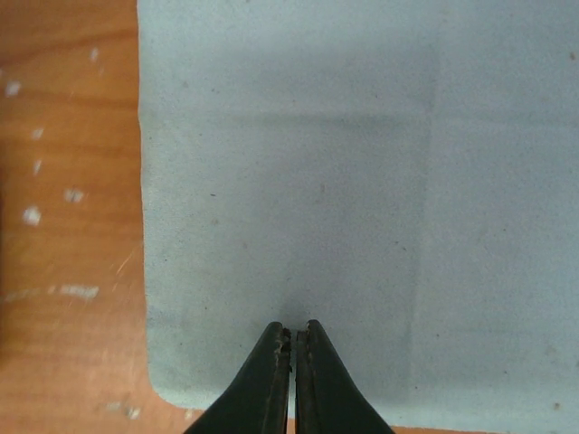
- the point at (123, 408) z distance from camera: 10.3 centimeters
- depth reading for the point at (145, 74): 8.9 centimeters
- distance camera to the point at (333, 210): 8.9 centimeters
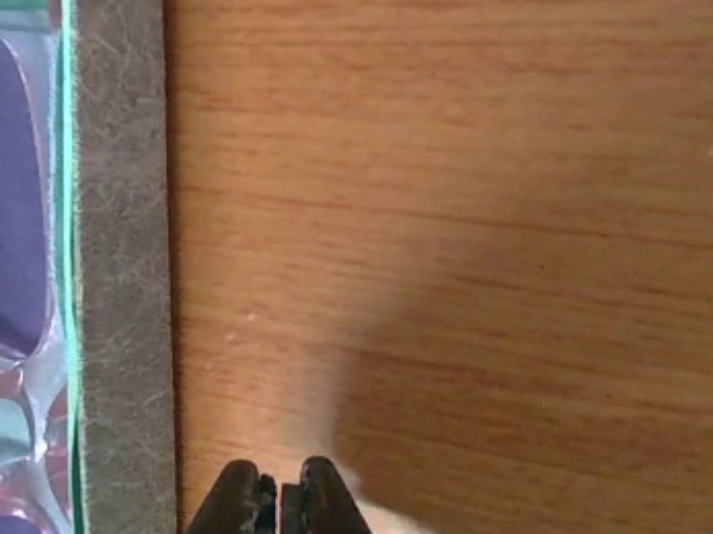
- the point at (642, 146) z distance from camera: 8.0 centimeters
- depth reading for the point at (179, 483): 11.8 centimeters
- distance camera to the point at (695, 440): 8.3 centimeters
